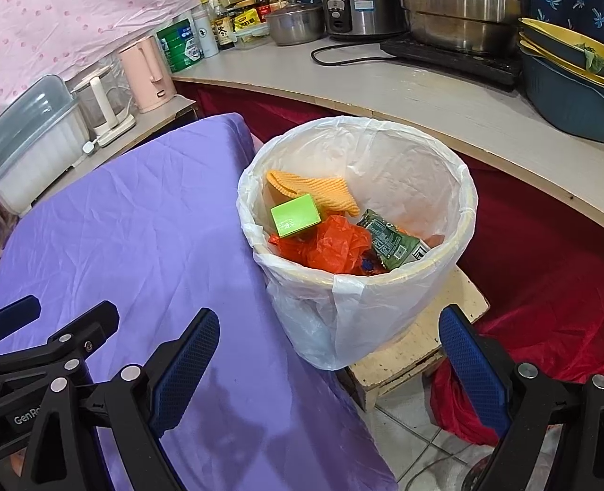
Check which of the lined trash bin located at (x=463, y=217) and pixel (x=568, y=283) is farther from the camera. pixel (x=568, y=283)
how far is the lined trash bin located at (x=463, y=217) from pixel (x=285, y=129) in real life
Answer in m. 0.540 m
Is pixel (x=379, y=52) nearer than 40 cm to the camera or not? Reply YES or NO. NO
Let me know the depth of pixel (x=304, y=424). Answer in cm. 19.2 cm
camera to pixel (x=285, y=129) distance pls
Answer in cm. 67.3 cm
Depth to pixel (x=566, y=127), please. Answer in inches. 10.3 in
